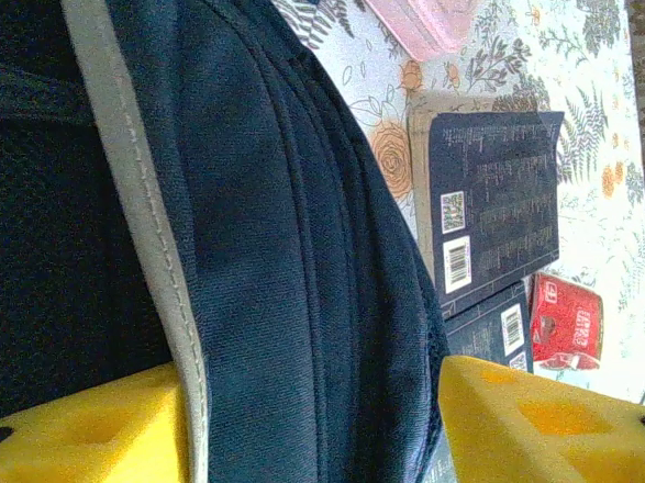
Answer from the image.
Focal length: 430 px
Q: If I poke the dark blue book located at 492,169 on its left side, will it slide toward the centre of the photo?
(A) no (B) yes
A: A
Q: To get the dark blue book out of the picture by the longest sideways route, do I slide it right or left?
(A) left (B) right
A: A
Q: If the image were mirrored left to right before planning, on which side, right or left, would the red foil packet located at 568,312 appear?
(A) left (B) right
A: A
